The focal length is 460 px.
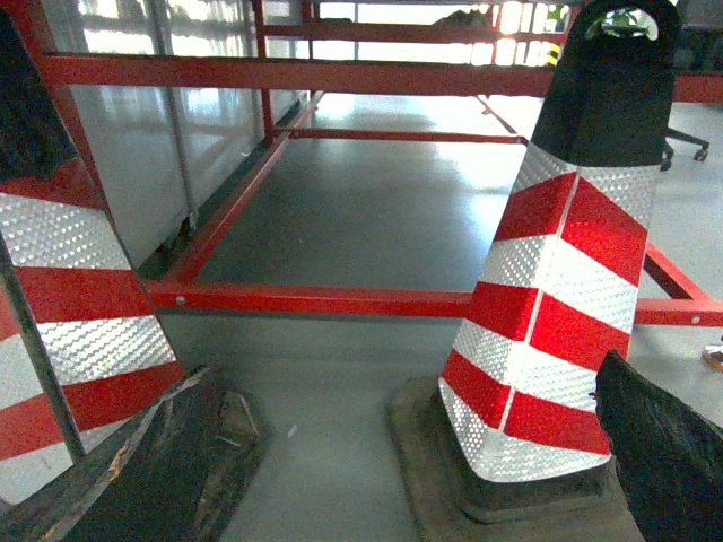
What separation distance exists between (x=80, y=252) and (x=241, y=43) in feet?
5.00

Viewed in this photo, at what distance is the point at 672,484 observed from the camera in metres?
0.08

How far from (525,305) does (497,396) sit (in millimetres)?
127

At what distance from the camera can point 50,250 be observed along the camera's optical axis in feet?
1.38

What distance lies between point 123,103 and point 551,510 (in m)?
1.08

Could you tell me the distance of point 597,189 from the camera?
444 millimetres

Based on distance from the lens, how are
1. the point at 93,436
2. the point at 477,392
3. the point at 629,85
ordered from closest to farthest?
1. the point at 629,85
2. the point at 93,436
3. the point at 477,392

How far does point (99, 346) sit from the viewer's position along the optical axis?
479 millimetres

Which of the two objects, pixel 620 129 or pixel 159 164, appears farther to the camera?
pixel 159 164

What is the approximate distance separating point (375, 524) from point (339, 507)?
2.27 inches

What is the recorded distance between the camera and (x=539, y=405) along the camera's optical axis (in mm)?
550

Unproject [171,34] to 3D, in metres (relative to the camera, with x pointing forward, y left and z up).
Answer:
(1.139, 0.504, 0.627)

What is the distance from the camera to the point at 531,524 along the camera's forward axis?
0.62m

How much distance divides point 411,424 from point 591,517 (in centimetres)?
28.7

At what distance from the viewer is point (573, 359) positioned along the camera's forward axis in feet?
1.73

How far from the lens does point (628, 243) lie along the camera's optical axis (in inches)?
18.68

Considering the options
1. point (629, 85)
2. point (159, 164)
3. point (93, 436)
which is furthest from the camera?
point (159, 164)

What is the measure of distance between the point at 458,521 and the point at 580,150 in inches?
19.63

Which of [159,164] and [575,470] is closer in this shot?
[575,470]

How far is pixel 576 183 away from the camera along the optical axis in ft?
1.45

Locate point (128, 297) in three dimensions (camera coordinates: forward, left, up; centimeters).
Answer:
(51.1, 27.3, -1.6)

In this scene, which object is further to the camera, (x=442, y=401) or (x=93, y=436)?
(x=442, y=401)

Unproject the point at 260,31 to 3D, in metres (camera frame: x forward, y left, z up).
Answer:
(1.773, 0.436, 0.989)
